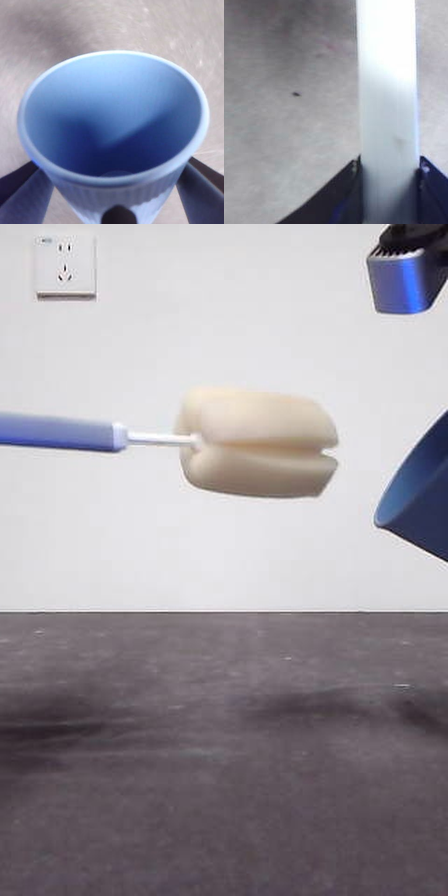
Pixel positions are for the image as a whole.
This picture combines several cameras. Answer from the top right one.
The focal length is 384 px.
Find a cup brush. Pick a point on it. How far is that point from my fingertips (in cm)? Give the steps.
Where the fingertips would meet: pixel (393, 184), depth ≈ 12.3 cm
Cup brush: pixel (384, 58), depth ≈ 11.4 cm
Forward = object depth - fingertip depth = 11.4 - 12.3 = -0.9 cm
Right of the fingertips ≈ -0.3 cm
Down from the fingertips ≈ -4.0 cm
Total distance = sqrt(forward^2 + right^2 + down^2) = sqrt((-0.9)^2 + (-0.3)^2 + (-4.0)^2) = 4.1 cm
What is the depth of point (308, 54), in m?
0.29
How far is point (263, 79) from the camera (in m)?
0.29
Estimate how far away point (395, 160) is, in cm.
11.4
